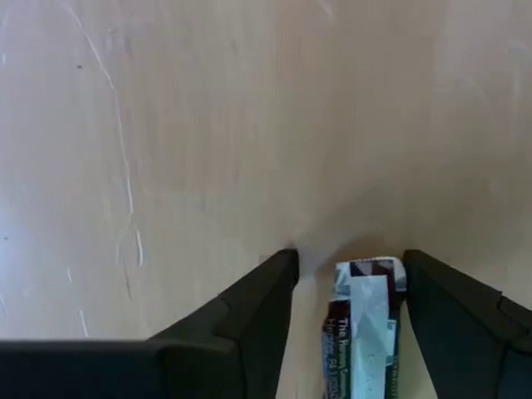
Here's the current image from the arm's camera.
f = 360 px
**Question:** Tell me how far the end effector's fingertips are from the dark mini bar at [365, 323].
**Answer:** about 21 mm

